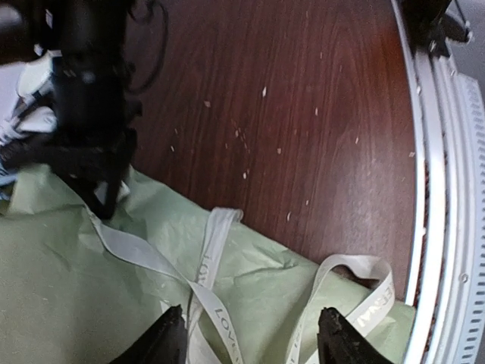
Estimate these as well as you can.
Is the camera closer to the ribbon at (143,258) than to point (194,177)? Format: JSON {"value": true}
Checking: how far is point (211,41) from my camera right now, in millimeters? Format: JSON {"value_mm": 313}
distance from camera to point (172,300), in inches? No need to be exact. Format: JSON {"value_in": 8}
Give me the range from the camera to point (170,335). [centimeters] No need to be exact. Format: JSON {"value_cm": 8}
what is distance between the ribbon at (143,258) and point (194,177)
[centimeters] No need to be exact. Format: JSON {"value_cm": 10}
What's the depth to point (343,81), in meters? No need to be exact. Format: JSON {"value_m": 0.28}
